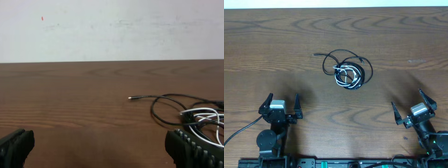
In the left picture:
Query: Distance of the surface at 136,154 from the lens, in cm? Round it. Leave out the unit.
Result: 27
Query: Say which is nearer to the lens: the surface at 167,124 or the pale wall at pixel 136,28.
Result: surface at 167,124
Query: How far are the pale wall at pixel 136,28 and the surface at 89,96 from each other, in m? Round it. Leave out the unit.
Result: 0.32
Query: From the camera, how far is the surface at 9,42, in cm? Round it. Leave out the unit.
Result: 55
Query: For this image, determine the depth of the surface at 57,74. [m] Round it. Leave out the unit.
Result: 0.51
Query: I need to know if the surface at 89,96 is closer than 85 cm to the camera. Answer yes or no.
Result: yes
